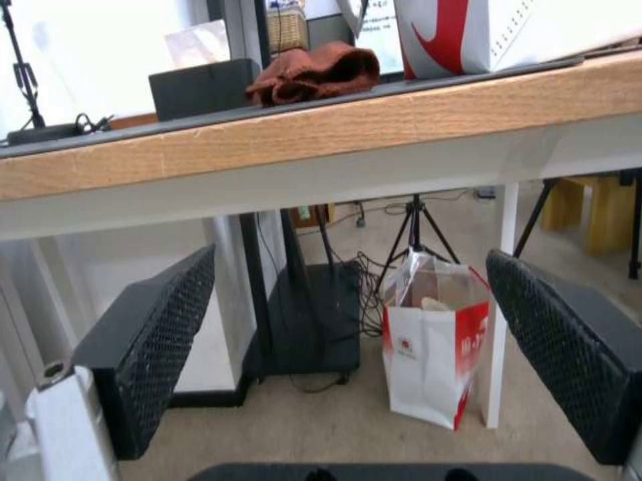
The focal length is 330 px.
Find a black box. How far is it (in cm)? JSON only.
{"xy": [212, 87], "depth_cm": 71.2}
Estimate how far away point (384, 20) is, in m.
2.193
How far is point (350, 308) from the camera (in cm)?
132.9
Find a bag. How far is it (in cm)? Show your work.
Location: (438, 355)
Edges: (383, 325), (479, 353)
Apparent span = sqrt((479 - 383)^2 + (353 - 325)^2) = 100 px
Physical span ≈ 27.3 cm
Distance from the camera = focal length * physical span / apparent span = 330 * 27.3 / 100 = 90.1 cm
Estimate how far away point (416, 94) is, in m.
0.192
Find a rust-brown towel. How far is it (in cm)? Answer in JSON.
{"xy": [340, 69], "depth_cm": 29.1}
